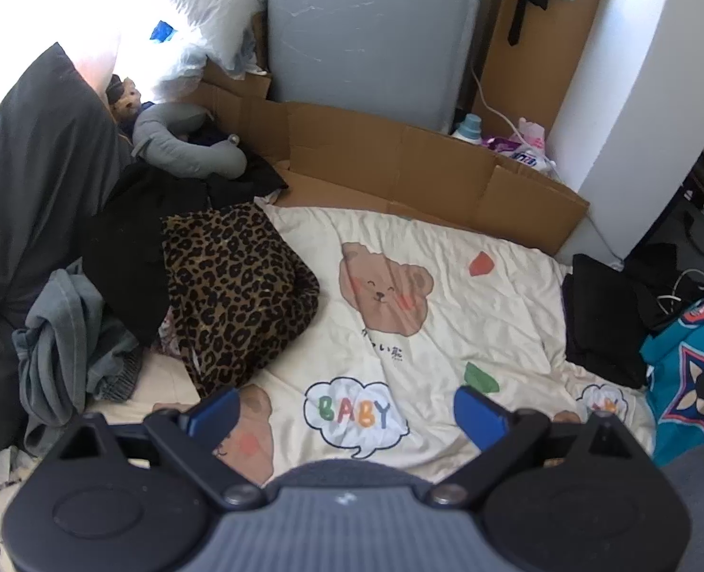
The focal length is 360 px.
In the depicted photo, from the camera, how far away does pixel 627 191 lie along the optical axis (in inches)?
22.53

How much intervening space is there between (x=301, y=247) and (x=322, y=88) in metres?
0.376

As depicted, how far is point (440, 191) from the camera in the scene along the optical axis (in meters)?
0.790

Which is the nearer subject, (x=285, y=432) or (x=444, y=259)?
(x=285, y=432)

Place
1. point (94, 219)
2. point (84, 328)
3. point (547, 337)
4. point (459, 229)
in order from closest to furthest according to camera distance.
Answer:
point (84, 328)
point (94, 219)
point (547, 337)
point (459, 229)

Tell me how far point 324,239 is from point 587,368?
0.620 meters

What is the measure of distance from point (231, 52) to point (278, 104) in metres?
0.182

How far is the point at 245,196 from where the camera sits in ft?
2.248

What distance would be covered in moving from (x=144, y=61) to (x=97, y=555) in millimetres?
966

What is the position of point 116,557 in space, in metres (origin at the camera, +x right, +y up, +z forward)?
(-0.037, -0.042, 0.033)

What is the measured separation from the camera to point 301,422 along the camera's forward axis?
0.509 meters

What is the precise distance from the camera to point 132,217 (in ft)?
1.802

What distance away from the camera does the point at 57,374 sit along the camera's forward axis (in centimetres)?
41.1

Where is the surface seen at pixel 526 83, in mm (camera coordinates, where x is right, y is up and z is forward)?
(463, 545, 741)

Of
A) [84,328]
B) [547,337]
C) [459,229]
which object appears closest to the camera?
[84,328]

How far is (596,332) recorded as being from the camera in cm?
62.0

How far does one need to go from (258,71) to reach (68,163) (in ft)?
1.495

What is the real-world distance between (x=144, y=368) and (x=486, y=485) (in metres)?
0.633

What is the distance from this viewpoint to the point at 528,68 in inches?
27.72

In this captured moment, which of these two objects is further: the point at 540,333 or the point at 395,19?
the point at 540,333

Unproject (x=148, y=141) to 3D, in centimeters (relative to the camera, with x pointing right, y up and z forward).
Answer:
(-41.4, 30.5, 59.4)

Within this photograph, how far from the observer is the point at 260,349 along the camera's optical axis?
0.531 meters
